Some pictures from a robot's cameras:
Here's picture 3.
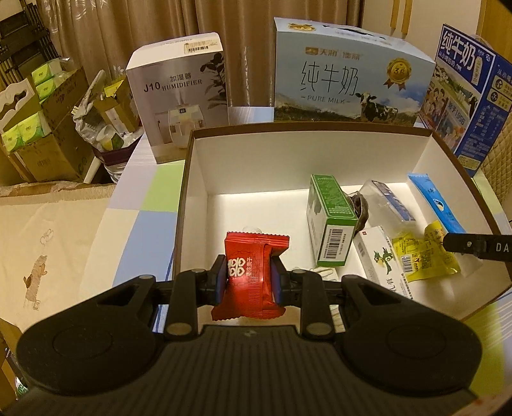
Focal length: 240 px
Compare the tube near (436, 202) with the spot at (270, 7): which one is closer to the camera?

The tube near (436, 202)

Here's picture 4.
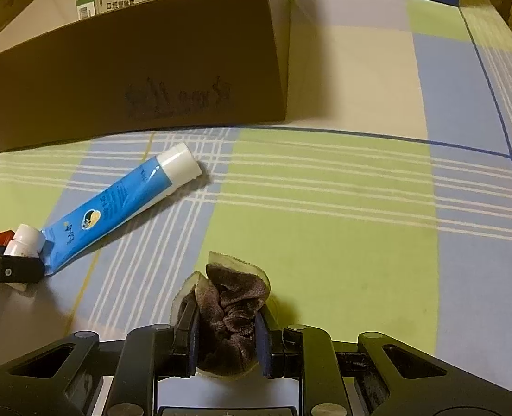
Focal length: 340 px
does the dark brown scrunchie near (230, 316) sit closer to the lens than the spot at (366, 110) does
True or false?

True

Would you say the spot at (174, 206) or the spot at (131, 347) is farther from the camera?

The spot at (174, 206)

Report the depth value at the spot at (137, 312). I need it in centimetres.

~19.6 centimetres

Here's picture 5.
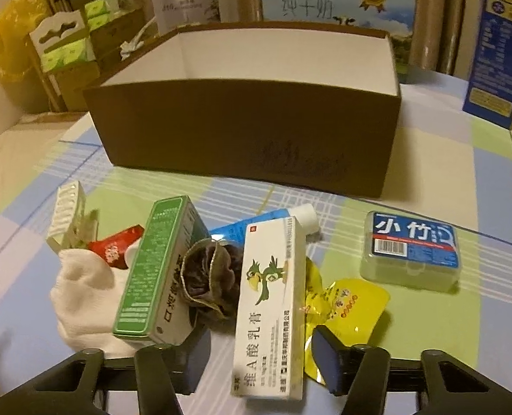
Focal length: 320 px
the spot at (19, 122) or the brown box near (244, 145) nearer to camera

The brown box near (244, 145)

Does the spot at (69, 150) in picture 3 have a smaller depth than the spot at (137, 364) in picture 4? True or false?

False

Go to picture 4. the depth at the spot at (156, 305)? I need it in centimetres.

~19.7 centimetres

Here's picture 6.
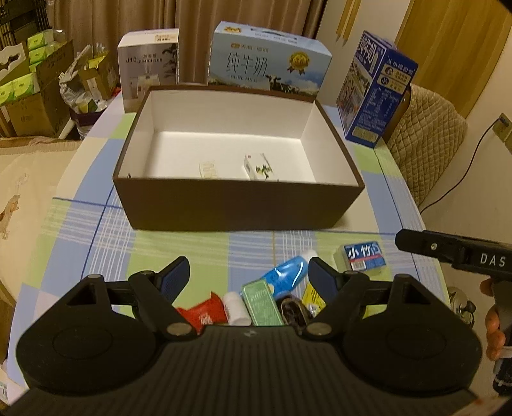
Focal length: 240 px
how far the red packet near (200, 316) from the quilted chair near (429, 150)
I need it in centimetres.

~94.2 centimetres

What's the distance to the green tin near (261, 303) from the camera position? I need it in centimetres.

~24.8 centimetres

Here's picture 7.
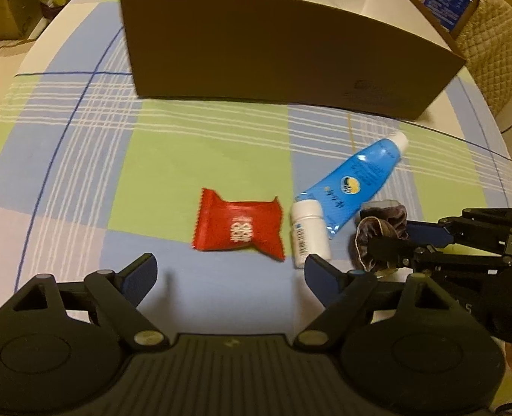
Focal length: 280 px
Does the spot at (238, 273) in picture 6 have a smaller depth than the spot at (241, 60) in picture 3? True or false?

True

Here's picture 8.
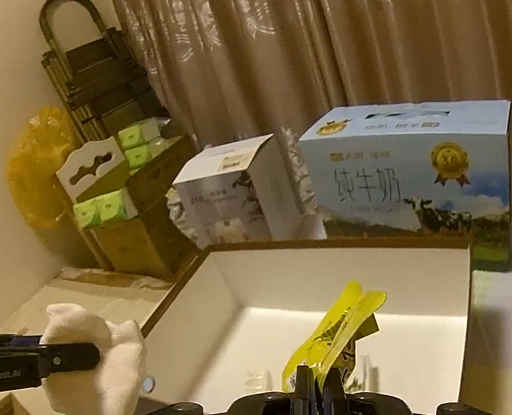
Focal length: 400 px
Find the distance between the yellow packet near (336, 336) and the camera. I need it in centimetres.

~13.0 centimetres

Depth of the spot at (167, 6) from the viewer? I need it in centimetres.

~167.4 centimetres

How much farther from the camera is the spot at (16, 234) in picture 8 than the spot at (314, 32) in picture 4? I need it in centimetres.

122.8 centimetres

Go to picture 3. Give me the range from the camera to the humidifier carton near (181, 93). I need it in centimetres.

~29.5 centimetres

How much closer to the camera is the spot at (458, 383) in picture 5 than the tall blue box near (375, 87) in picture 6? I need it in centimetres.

38.4 centimetres

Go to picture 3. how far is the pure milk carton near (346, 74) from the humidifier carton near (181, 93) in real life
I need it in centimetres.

~24.4 centimetres

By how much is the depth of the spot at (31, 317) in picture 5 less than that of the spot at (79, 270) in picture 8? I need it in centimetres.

137.7 centimetres

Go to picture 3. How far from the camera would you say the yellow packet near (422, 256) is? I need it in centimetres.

~24.7 centimetres

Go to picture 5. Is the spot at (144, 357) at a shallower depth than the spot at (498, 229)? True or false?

True

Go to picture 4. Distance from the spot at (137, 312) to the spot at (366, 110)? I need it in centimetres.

~22.4 centimetres

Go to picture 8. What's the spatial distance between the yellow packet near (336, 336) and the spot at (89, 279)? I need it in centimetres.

~156.5 centimetres

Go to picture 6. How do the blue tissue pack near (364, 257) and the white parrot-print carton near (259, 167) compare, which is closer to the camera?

The blue tissue pack

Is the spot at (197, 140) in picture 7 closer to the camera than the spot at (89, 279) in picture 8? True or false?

True

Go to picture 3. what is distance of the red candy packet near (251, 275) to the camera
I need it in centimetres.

~13.7 centimetres

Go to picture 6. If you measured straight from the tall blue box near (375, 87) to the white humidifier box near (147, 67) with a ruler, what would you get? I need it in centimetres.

~51.2 centimetres

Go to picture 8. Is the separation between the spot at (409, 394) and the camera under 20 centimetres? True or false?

False

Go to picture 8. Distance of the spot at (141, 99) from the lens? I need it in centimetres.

~199.7 centimetres

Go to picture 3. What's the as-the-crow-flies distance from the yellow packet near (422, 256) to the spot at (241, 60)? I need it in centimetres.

~126.5 centimetres

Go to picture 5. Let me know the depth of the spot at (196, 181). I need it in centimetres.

~36.7 centimetres

